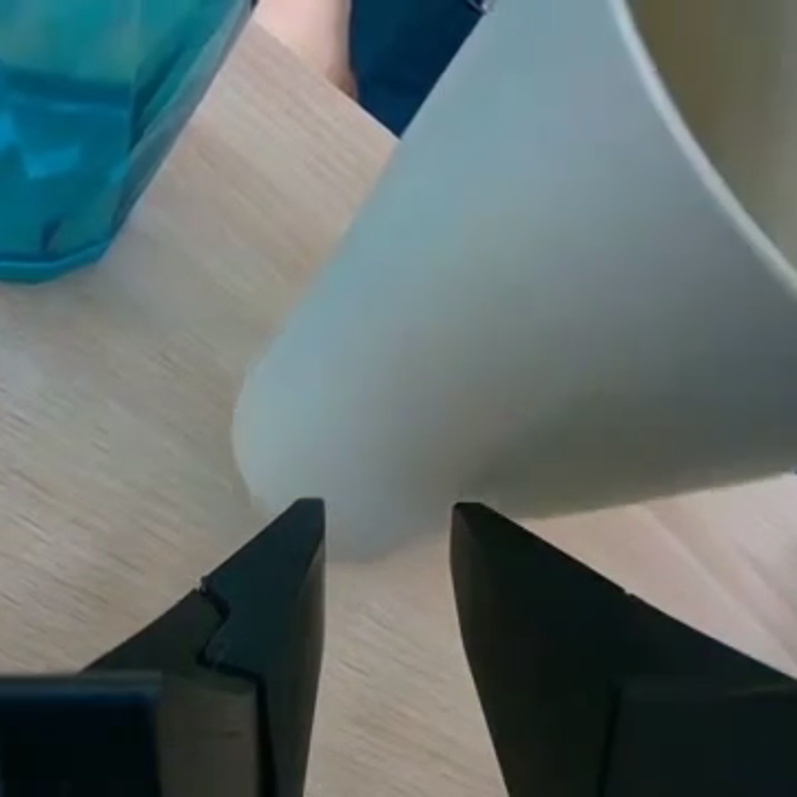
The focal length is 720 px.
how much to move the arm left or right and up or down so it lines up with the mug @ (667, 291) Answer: Correction is 0.023 metres right and 0.042 metres up.
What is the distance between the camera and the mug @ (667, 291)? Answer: I'd say 0.069 metres.
